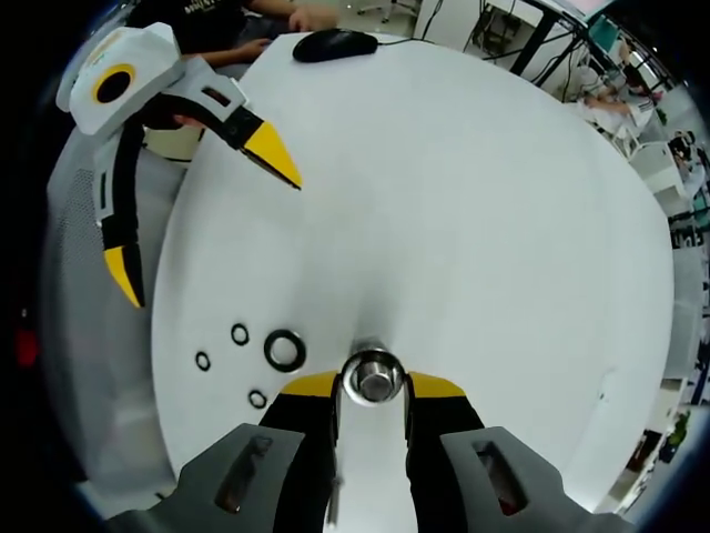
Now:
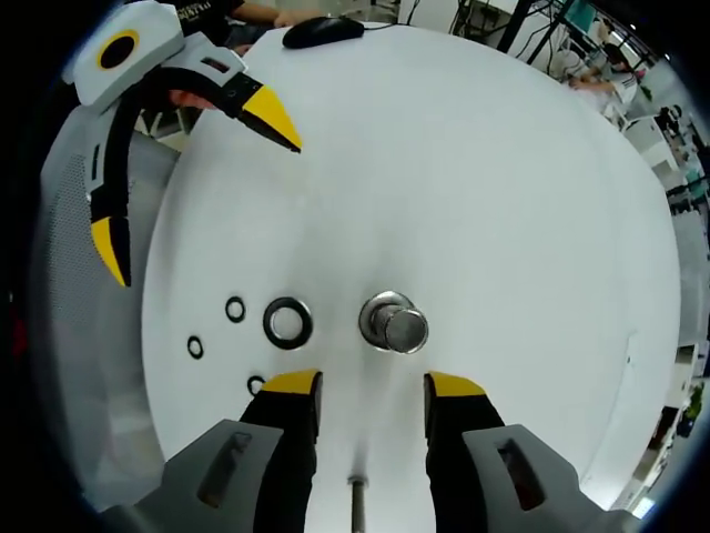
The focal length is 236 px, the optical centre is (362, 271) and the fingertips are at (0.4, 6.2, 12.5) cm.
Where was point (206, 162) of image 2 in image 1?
[211, 188]
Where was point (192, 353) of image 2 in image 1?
[200, 366]
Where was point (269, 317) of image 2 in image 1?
[268, 344]
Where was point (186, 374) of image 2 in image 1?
[194, 384]
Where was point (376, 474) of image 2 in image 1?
[353, 475]
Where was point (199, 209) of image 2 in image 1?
[205, 235]
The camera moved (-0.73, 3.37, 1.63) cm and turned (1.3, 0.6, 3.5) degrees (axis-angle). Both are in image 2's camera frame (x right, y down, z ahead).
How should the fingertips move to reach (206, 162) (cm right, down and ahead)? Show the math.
Match in image 1: (211, 188)
Lens distortion: too large to triangulate
Estimated depth: about 17.1 cm
Right of the camera: about -14.8 cm
Down from the camera: about -10.4 cm
From the fingertips = (right, down, depth) - fingertips = (-14.8, -10.4, 17.1) - (0.4, 6.2, 12.5) = (-15.2, -16.6, 4.6) cm
Between the fingers? no
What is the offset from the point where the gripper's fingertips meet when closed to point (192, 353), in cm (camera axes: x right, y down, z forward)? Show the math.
Match in image 1: (200, 366)
Lens distortion: too large to triangulate
Estimated depth: about 14.8 cm
Right of the camera: about -13.9 cm
Down from the camera: about 6.6 cm
From the fingertips = (right, down, depth) - fingertips = (-13.9, 6.6, 14.8) - (0.4, 6.2, 12.5) = (-14.3, 0.4, 2.3) cm
Between the fingers? no
